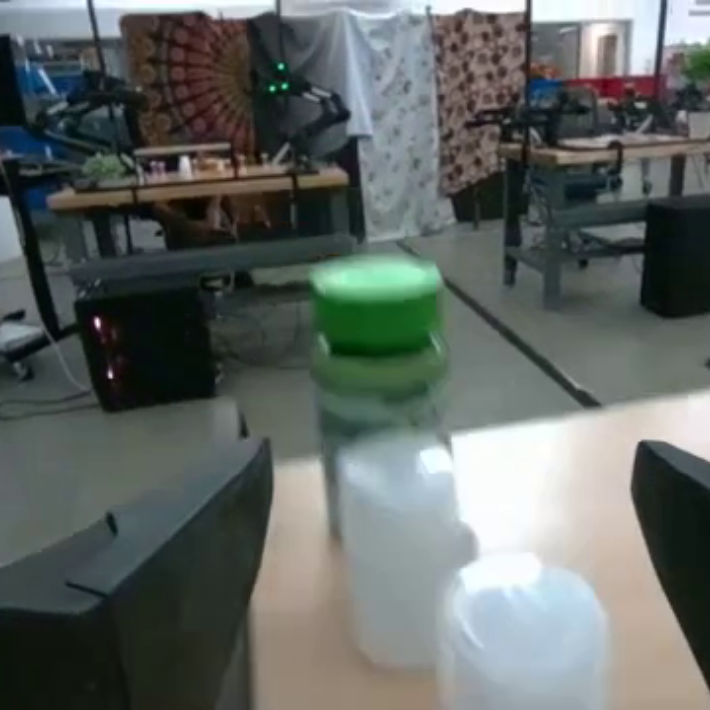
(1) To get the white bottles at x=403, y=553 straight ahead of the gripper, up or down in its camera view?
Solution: down
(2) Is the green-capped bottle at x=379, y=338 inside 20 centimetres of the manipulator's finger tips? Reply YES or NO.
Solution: YES
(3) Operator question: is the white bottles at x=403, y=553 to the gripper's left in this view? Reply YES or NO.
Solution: YES
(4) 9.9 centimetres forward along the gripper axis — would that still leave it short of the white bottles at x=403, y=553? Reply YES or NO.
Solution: NO
